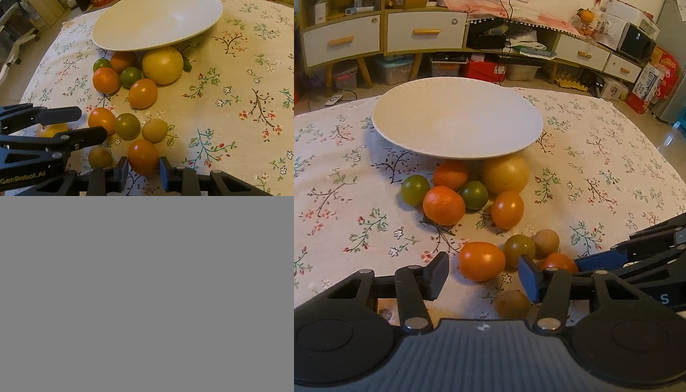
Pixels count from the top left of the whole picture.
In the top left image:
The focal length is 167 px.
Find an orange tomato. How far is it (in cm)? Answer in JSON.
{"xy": [144, 157], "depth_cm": 13.7}
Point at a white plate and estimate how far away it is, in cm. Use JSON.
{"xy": [155, 15], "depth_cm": 25.7}
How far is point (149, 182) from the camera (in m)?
0.16
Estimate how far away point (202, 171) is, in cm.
14.6
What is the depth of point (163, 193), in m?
0.15
